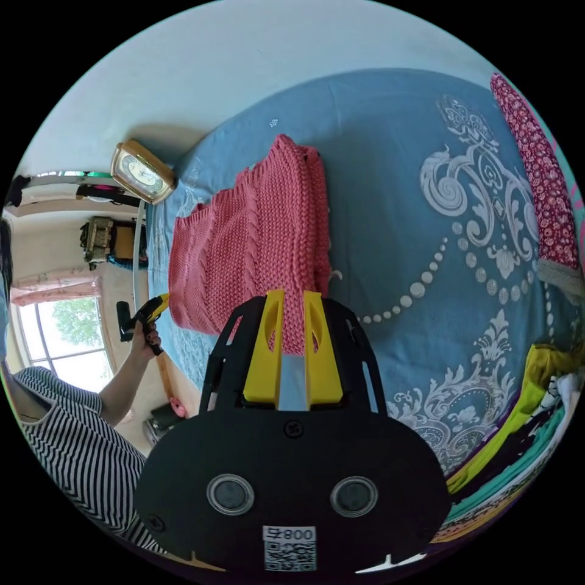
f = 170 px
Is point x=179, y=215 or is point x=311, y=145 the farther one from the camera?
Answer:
point x=179, y=215
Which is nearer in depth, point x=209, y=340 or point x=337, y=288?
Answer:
point x=337, y=288
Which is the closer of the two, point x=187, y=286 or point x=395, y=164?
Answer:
point x=395, y=164
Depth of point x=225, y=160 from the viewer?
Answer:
0.398 metres
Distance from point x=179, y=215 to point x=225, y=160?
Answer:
0.349 metres
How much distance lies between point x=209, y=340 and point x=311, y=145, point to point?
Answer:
0.612 metres
